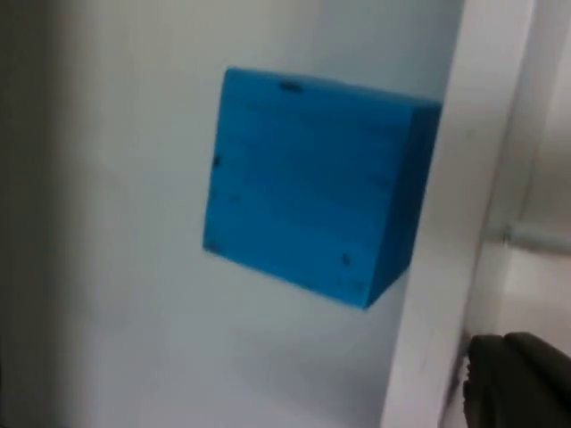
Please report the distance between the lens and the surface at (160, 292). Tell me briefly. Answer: Roughly 248 mm.
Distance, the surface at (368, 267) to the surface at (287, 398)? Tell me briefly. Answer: Around 109 mm, point to point.
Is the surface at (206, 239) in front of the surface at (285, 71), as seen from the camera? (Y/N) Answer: Y
